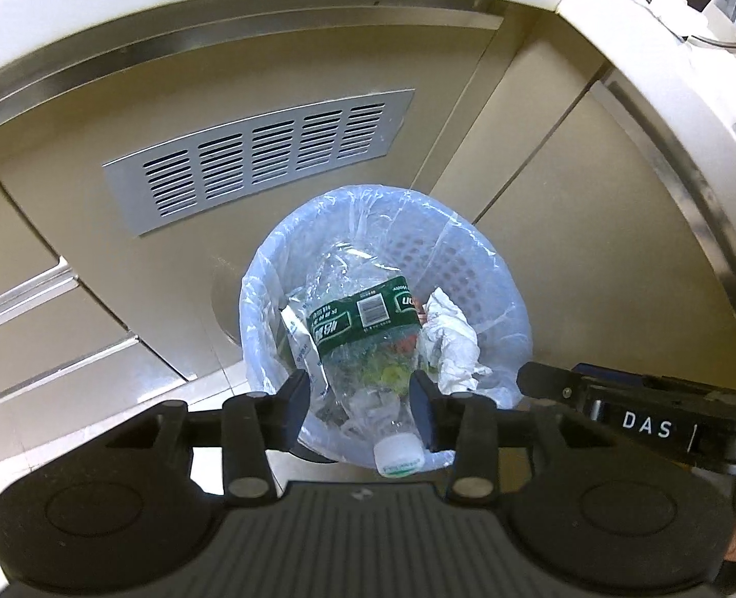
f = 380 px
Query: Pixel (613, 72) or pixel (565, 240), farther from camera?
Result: Pixel (565, 240)
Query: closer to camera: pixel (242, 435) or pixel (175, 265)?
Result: Pixel (242, 435)
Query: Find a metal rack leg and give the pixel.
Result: The camera can't see the metal rack leg from here.
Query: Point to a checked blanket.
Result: I can't spot any checked blanket.
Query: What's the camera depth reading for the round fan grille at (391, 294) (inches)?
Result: I can't spot any round fan grille.
